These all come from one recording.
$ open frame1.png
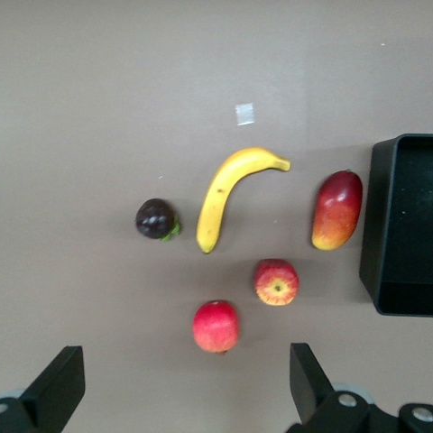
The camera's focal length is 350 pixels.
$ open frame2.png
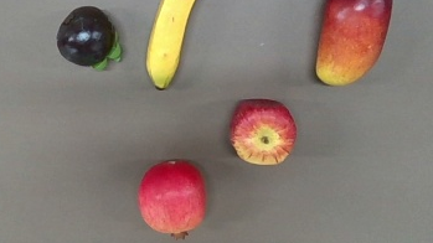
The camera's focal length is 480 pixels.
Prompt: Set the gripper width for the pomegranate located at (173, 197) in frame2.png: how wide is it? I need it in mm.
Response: 73 mm.

